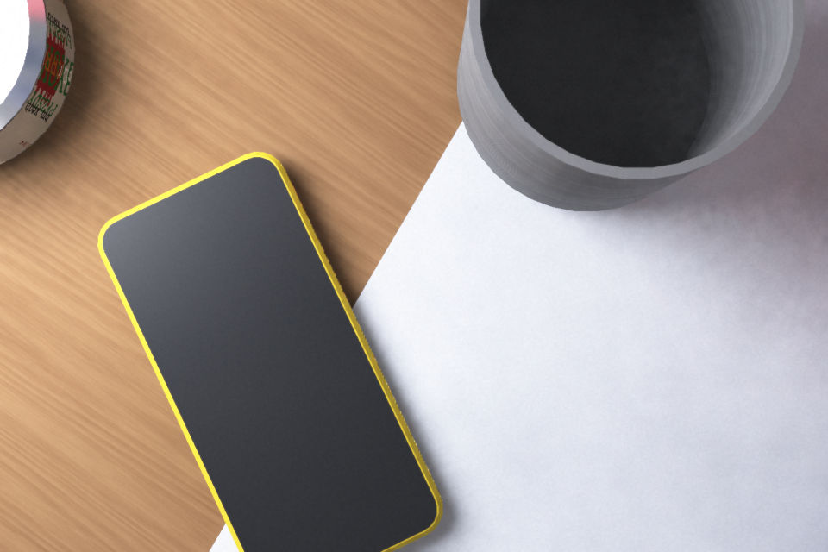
measured distance the phone at x=268, y=366 to pixel x=265, y=379: 0.005 m.
the phone at x=268, y=366 distance to camera: 0.336 m.
pixel x=653, y=304 distance from lens: 0.345 m.
